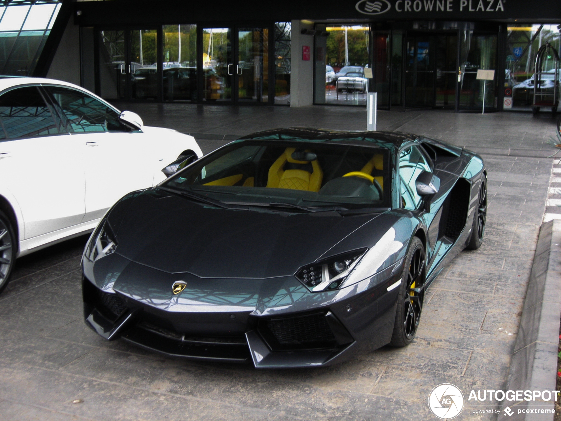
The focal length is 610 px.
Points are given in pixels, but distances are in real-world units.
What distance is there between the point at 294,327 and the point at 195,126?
41.5 ft

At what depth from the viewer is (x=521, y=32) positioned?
19891 mm

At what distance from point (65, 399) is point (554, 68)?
64.9 feet

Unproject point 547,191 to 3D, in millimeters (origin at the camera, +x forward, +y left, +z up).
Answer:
(8516, -3716, 258)

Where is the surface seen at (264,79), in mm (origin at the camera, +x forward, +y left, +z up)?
(21656, 582, 4645)

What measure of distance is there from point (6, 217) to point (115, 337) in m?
1.77

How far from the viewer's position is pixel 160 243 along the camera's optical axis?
3.51 m

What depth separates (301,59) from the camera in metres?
21.0

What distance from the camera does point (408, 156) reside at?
4.52 meters

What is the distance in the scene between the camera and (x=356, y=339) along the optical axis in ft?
10.4

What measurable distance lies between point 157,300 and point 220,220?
2.46 feet

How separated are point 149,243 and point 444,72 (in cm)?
1885

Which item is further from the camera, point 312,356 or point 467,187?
point 467,187

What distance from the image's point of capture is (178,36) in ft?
74.7

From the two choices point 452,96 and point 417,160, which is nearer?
point 417,160

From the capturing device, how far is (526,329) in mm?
3855

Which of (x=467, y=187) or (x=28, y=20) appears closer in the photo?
(x=467, y=187)

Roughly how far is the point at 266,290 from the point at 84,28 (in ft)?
78.2

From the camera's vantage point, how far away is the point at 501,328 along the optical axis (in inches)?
160

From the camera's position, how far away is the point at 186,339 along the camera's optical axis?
3.16 metres

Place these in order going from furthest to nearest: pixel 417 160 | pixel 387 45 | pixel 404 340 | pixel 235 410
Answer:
pixel 387 45, pixel 417 160, pixel 404 340, pixel 235 410

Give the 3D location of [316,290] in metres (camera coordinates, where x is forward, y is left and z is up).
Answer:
(3.08, -0.18, -0.40)

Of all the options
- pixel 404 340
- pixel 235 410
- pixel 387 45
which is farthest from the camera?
pixel 387 45
